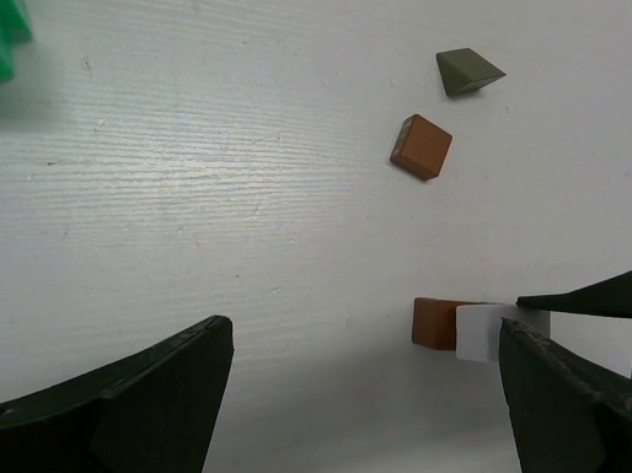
**Question:** If every pixel's x were replaced by width minus x, which side would the brown block at pixel (434, 313) land on, right or left?
**Answer:** left

**Question:** Scanning the photo bottom row first and moving up, which gets encountered later, the brown block at pixel (434, 313) or the brown cube at pixel (421, 148)?
**Answer:** the brown cube

